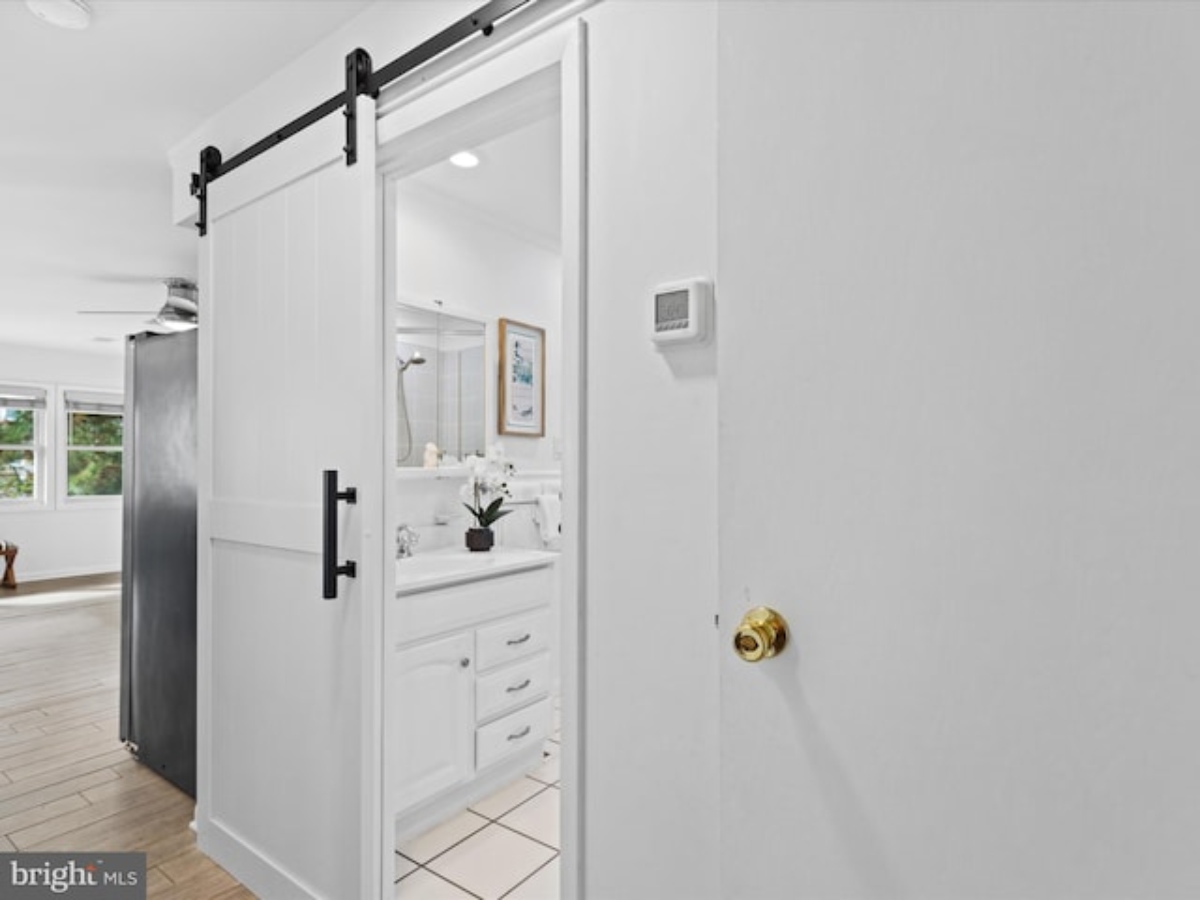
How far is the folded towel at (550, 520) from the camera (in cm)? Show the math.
Edge pixels: (549, 493), (549, 548)
Physical span ≈ 27.1 cm
Span in pixels = 548 - 493 = 55 px
Focal length ≈ 700 px
Distance from the camera = focal length * physical span / span in pixels = 700 * 27.1 / 55 = 344.9 cm
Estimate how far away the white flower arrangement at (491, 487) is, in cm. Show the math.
Edge pixels: (491, 447), (485, 528)
Physical span ≈ 34.3 cm
Span in pixels = sqrt((491 - 485)^2 + (528 - 447)^2) = 81 px
Distance from the camera = focal length * physical span / span in pixels = 700 * 34.3 / 81 = 296.4 cm
